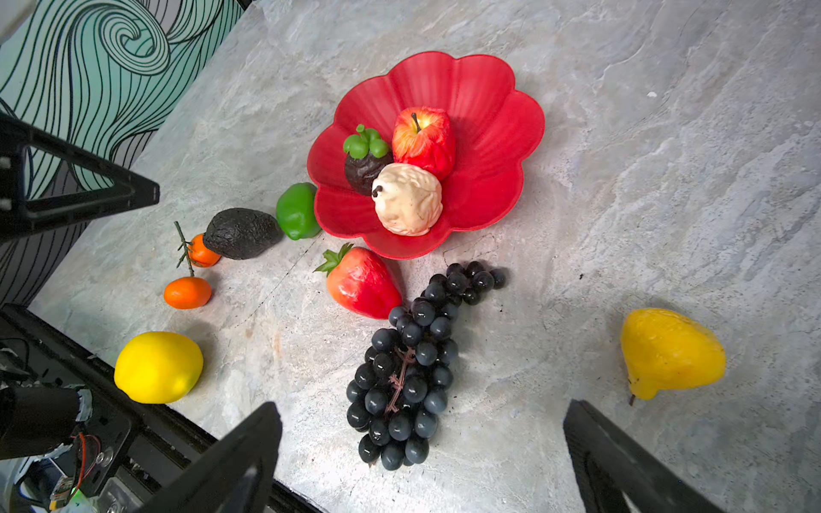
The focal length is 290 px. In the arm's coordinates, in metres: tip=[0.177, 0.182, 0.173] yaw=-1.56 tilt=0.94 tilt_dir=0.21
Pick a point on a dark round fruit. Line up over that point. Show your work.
Dark round fruit: pixel (369, 451)
Spot straight below the gripper: (470, 406)
Offset right in the picture ≈ -0.076 m
Offset up in the picture ≈ -0.028 m
Picture right, in the arm's axes = (cos(yaw), sin(yaw)) = (cos(-1.56), sin(-1.56)) = (0.011, -1.000)
Picture up, in the arm's axes = (-sin(yaw), cos(yaw)) = (1.000, 0.011)
Move = offset right × picture right + offset up × picture up = -0.076 × (0.011, -1.000) + (-0.028) × (1.000, 0.011) = (-0.029, 0.076) m
Target = tip + move = (0.177, 0.182) + (-0.029, 0.076) = (0.148, 0.258) m
Distance to move = √((-0.029)² + 0.076²) = 0.081 m
Already lined up (within 0.02 m)? 0.081 ≥ 0.02, so no
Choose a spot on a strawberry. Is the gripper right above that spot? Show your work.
Strawberry: pixel (360, 280)
Spot straight below the gripper: (470, 406)
Offset right in the picture ≈ -0.088 m
Offset up in the picture ≈ 0.097 m
Picture right, in the arm's axes = (cos(yaw), sin(yaw)) = (cos(-1.56), sin(-1.56)) = (0.011, -1.000)
Picture up, in the arm's axes = (-sin(yaw), cos(yaw)) = (1.000, 0.011)
Move = offset right × picture right + offset up × picture up = -0.088 × (0.011, -1.000) + 0.097 × (1.000, 0.011) = (0.096, 0.089) m
Target = tip + move = (0.177, 0.182) + (0.096, 0.089) = (0.273, 0.271) m
Distance to move = √(0.096² + 0.089²) = 0.131 m
Lined up (within 0.02 m)? 0.131 ≥ 0.02, so no
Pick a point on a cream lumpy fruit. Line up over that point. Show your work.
Cream lumpy fruit: pixel (406, 191)
Spot straight below the gripper: (470, 406)
Offset right in the picture ≈ -0.035 m
Offset up in the picture ≈ 0.156 m
Picture right, in the arm's axes = (cos(yaw), sin(yaw)) = (cos(-1.56), sin(-1.56)) = (0.011, -1.000)
Picture up, in the arm's axes = (-sin(yaw), cos(yaw)) = (1.000, 0.011)
Move = offset right × picture right + offset up × picture up = -0.035 × (0.011, -1.000) + 0.156 × (1.000, 0.011) = (0.156, 0.037) m
Target = tip + move = (0.177, 0.182) + (0.156, 0.037) = (0.333, 0.219) m
Distance to move = √(0.156² + 0.037²) = 0.160 m
Already lined up (within 0.02 m)? 0.160 ≥ 0.02, so no
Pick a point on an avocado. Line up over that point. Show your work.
Avocado: pixel (243, 230)
Spot straight below the gripper: (470, 406)
Offset right in the picture ≈ -0.239 m
Offset up in the picture ≈ 0.169 m
Picture right, in the arm's axes = (cos(yaw), sin(yaw)) = (cos(-1.56), sin(-1.56)) = (0.011, -1.000)
Picture up, in the arm's axes = (-sin(yaw), cos(yaw)) = (1.000, 0.011)
Move = offset right × picture right + offset up × picture up = -0.239 × (0.011, -1.000) + 0.169 × (1.000, 0.011) = (0.166, 0.241) m
Target = tip + move = (0.177, 0.182) + (0.166, 0.241) = (0.343, 0.423) m
Distance to move = √(0.166² + 0.241²) = 0.293 m
Already lined up (within 0.02 m)? 0.293 ≥ 0.02, so no
